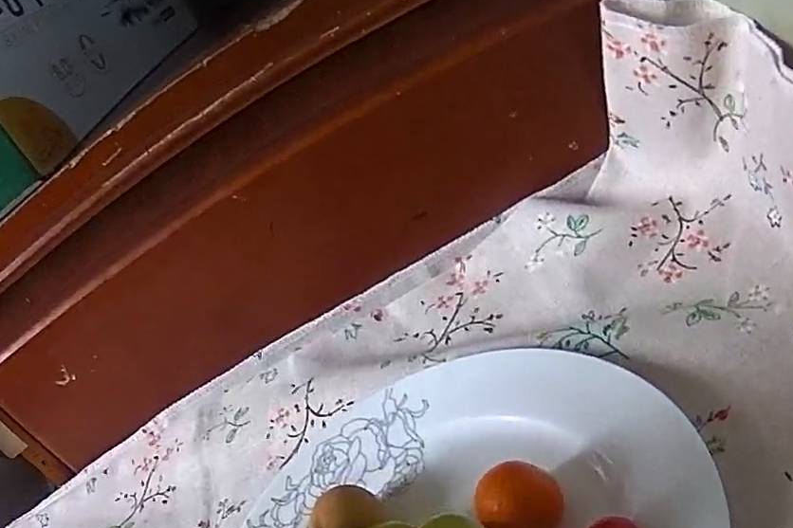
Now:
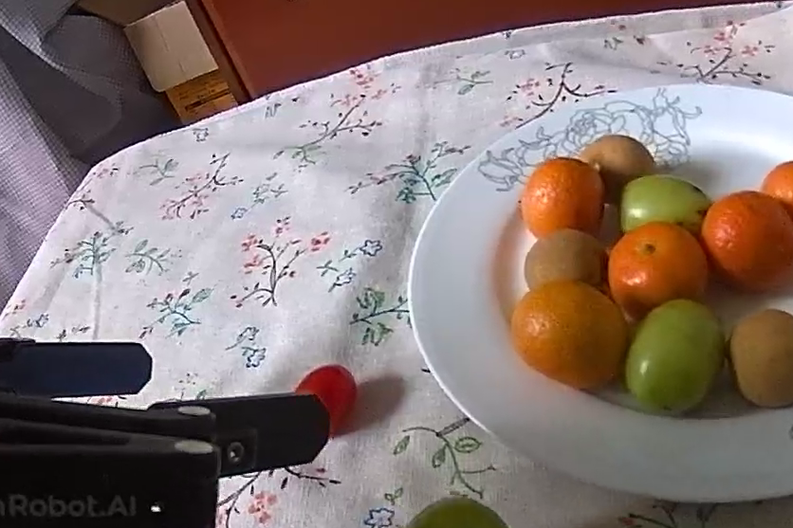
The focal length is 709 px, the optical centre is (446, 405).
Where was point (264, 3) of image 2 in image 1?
[46, 392]
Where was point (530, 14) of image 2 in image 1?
[274, 327]
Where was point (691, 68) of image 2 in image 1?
[427, 335]
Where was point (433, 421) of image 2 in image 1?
out of view
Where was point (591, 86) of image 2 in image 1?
[332, 403]
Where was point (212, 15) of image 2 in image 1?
[10, 413]
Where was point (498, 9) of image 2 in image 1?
[241, 334]
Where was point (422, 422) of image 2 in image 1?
out of view
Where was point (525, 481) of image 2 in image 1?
out of view
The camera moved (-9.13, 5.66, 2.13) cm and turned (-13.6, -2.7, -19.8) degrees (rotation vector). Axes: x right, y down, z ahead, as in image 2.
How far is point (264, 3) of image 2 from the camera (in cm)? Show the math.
Same point in image 1: (46, 392)
Lens distortion: too large to triangulate
Estimated depth ≈ 35.3 cm
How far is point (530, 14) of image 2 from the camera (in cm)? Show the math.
Same point in image 1: (274, 327)
Lens distortion: too large to triangulate
Estimated depth ≈ 34.7 cm
